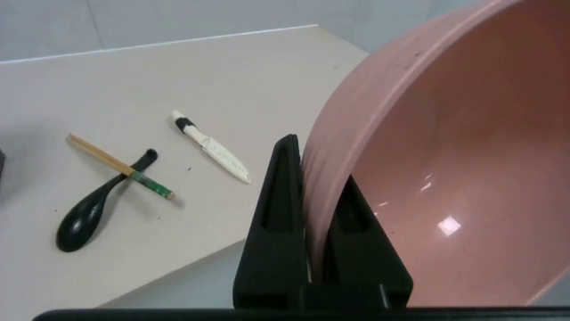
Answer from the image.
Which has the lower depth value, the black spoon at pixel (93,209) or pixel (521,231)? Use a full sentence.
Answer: Between the black spoon at pixel (93,209) and pixel (521,231), the one closer to the camera is pixel (521,231).
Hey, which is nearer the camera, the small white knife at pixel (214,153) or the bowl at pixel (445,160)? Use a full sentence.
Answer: Looking at the small white knife at pixel (214,153) and the bowl at pixel (445,160), the camera sits closer to the bowl.
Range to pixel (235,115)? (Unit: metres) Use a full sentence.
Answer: The z-distance from the camera to pixel (235,115) is 0.533 m.
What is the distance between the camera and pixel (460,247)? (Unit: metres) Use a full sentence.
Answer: From where the picture was taken, pixel (460,247) is about 0.160 m away.
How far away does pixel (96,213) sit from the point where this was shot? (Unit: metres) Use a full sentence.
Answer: From where the picture was taken, pixel (96,213) is about 0.318 m away.
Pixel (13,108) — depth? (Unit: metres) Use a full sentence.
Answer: The distance from the camera to pixel (13,108) comes out to 0.472 m.
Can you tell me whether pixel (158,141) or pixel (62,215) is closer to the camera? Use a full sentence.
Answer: In the depth comparison of pixel (158,141) and pixel (62,215), the closer one is pixel (62,215).
